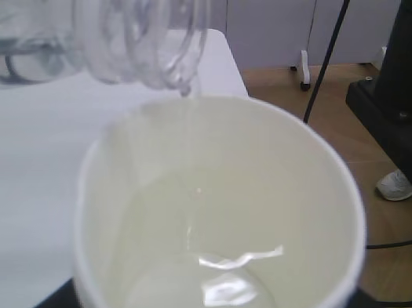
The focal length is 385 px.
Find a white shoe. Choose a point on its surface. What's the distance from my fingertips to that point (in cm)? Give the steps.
Where the fingertips would meet: pixel (206, 277), depth ~ 12.0 cm
White shoe: pixel (397, 184), depth ~ 143.3 cm
Forward = object depth - fingertip depth = 143.3 - 12.0 = 131.3 cm
Right of the fingertips ~ 72.6 cm
Down from the fingertips ~ 0.2 cm
Distance = sqrt(forward**2 + right**2 + down**2) = sqrt(131.3**2 + 72.6**2 + 0.2**2) = 150.0 cm
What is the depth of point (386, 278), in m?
1.205
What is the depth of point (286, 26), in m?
1.920
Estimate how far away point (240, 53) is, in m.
1.968
